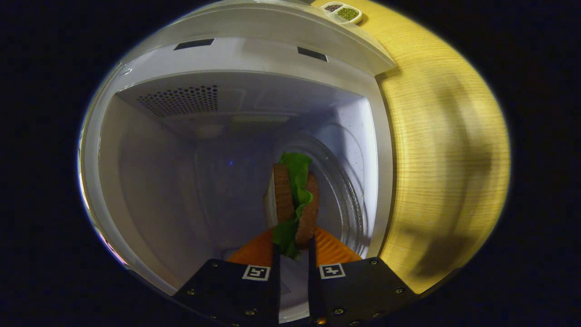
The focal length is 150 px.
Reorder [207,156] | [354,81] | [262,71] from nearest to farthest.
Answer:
1. [262,71]
2. [354,81]
3. [207,156]

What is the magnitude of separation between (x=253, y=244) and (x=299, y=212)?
48mm

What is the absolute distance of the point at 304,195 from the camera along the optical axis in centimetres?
11.9

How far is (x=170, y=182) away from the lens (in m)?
0.160

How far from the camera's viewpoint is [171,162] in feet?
0.548

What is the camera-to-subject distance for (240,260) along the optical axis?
0.072 metres

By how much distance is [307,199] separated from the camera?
11.7 centimetres

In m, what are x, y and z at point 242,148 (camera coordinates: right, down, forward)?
(-0.103, -0.042, 0.291)

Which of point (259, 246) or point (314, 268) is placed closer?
point (314, 268)

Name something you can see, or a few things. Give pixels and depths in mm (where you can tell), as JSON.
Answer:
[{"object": "microwave", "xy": [236, 54]}, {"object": "sandwich", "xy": [292, 200], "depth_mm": 122}, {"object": "glass turntable", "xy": [349, 181]}]

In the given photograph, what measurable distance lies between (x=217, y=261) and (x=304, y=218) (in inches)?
3.01

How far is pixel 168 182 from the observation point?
152mm

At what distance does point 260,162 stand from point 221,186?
0.346ft

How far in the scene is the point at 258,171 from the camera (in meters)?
0.306

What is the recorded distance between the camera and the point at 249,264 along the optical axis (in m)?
0.069

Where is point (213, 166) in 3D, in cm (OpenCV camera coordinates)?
(-16.5, 0.1, 27.5)

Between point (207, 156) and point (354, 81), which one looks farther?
point (207, 156)
